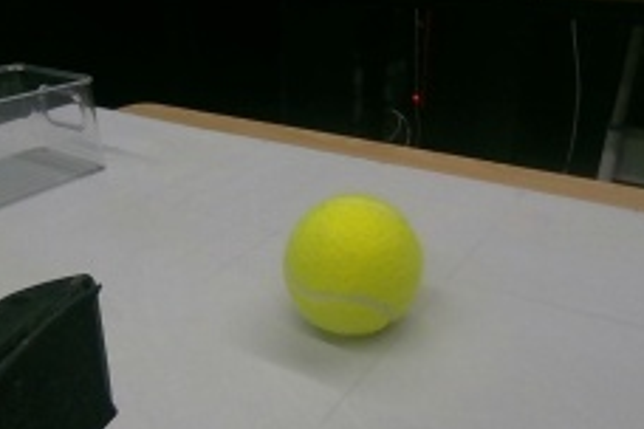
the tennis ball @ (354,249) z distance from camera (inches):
10
